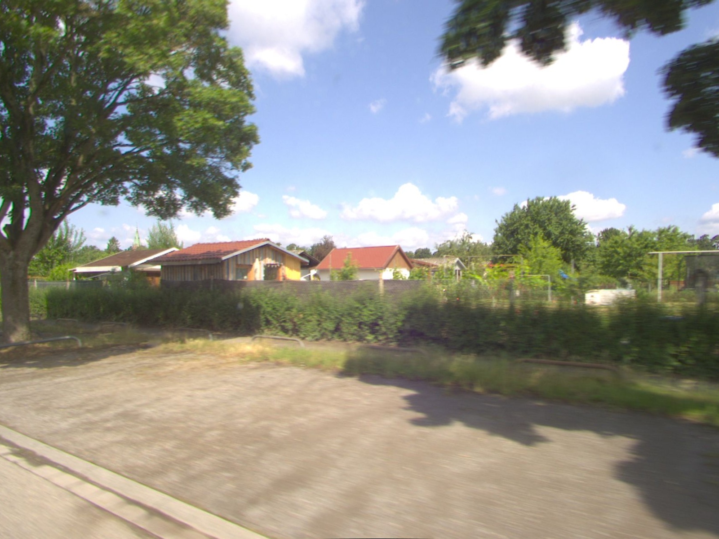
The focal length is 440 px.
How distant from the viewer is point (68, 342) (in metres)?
10.6

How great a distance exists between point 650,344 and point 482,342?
2.81 m

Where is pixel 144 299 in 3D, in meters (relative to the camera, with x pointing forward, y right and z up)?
(15.28, -7.29, -1.00)

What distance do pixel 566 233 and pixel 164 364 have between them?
41.9 meters

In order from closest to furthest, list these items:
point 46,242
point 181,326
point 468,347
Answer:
point 468,347
point 46,242
point 181,326

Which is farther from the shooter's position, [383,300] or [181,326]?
[181,326]

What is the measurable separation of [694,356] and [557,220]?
1581 inches

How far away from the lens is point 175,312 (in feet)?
47.1

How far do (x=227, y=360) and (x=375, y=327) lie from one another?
11.4ft

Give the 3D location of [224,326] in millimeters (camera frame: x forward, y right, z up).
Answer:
(13225, -3991, -1644)

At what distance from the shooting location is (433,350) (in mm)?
7533

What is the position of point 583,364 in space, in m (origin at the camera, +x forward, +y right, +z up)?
(7.46, 3.88, -1.59)

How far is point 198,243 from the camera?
68.5ft

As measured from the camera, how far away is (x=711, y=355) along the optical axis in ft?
22.0

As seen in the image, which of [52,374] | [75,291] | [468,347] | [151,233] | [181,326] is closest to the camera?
[52,374]

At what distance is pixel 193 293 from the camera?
1472 cm

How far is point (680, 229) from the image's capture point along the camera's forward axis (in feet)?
107

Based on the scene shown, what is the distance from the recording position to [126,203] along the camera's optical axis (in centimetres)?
1329

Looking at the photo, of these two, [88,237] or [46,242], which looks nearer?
[46,242]

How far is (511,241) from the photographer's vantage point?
1786 inches

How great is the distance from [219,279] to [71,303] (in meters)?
6.08

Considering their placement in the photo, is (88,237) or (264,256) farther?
(88,237)

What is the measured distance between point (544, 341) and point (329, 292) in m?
5.70
